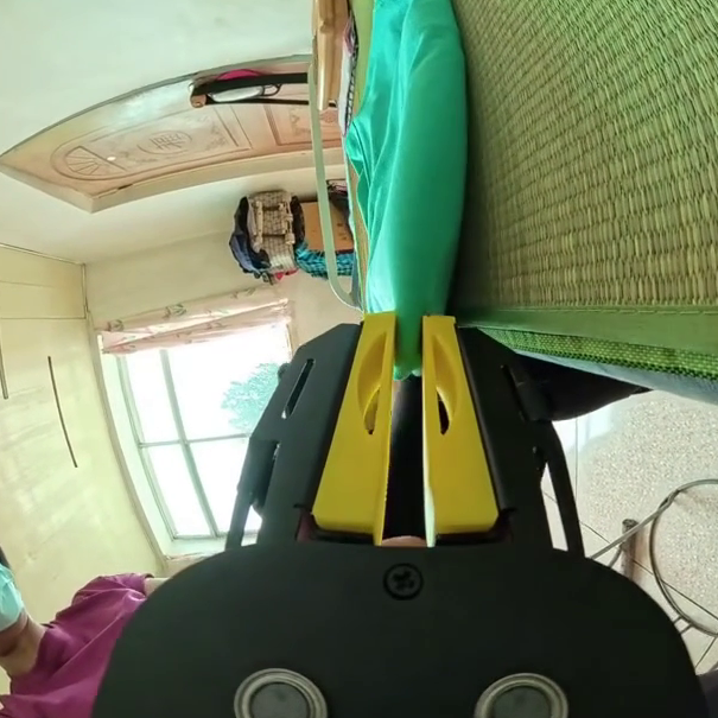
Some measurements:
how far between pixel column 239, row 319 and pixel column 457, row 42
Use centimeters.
320.6 centimeters

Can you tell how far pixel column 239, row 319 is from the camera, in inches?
123.2 inches

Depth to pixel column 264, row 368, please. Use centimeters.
349.3 centimeters

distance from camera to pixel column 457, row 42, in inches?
6.8 inches

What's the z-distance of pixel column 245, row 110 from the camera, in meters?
1.319 meters

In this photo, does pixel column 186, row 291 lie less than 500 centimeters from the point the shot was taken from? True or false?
true

